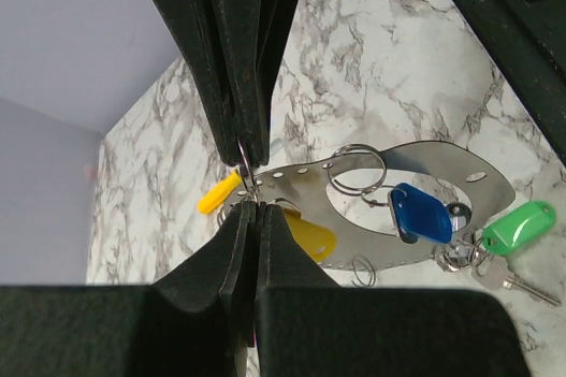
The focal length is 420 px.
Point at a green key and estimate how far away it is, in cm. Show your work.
Pixel: (534, 218)
Edges: (486, 247), (552, 207)
Size in the image = √((552 − 486)² + (247 − 207)²) = 77 px
Actual size ≈ 4.9 cm
Depth = focal length × actual size / size in the image = 420 × 4.9 / 77 = 26.7 cm
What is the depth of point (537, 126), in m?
0.297
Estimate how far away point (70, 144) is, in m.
0.872
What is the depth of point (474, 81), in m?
0.340
